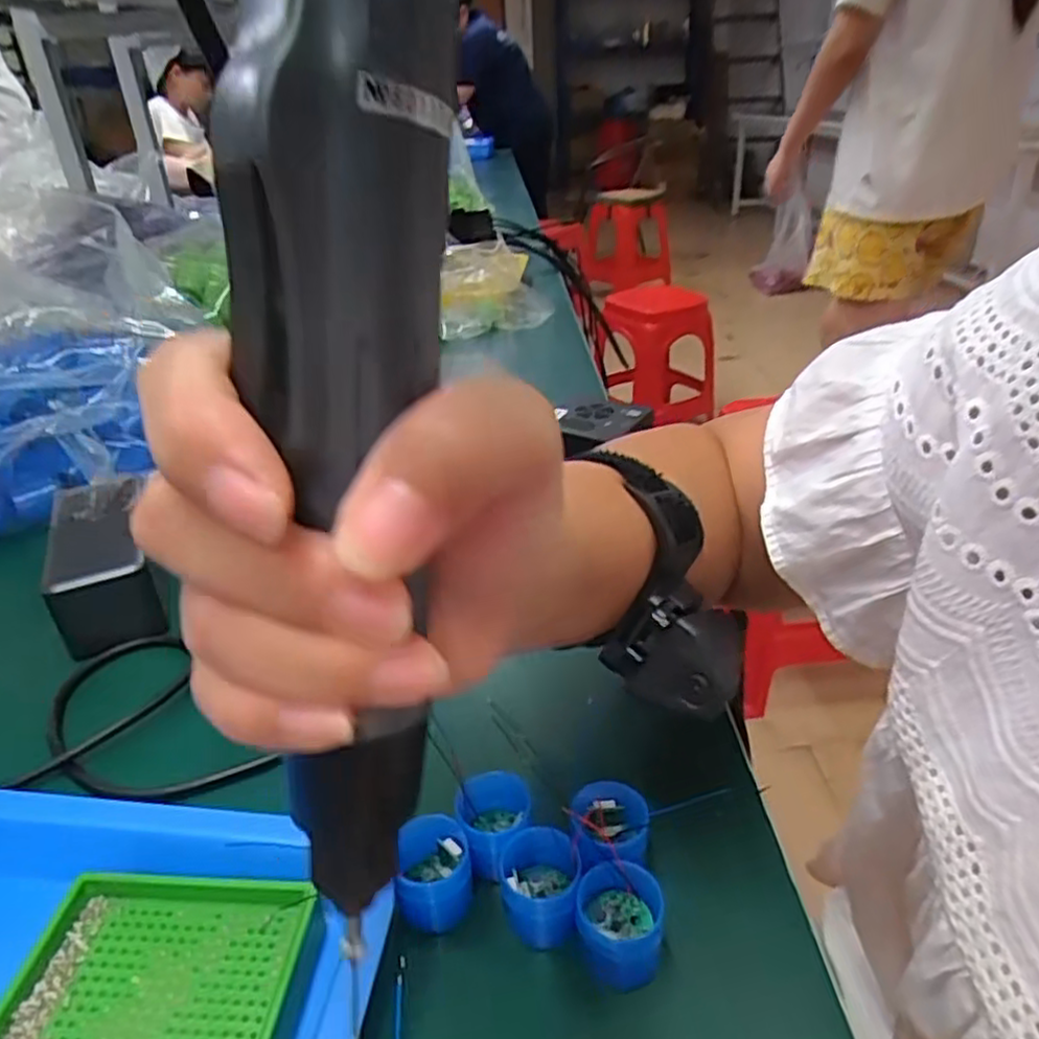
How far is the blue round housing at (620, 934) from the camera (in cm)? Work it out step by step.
Endpoints: (620, 861), (620, 991)
Real size ≈ 4.6 cm
Size in the image = 991 − 861 = 130 px
Focal length ≈ 730 px
Distance from the camera = focal length × real size ÷ size in the image = 730 × 4.6 ÷ 130 = 25.8 cm
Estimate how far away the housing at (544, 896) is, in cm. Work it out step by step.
Endpoints: (539, 826), (539, 950)
Real size ≈ 4.6 cm
Size in the image = 950 − 826 = 124 px
Distance from the camera = focal length × real size ÷ size in the image = 730 × 4.6 ÷ 124 = 27.1 cm
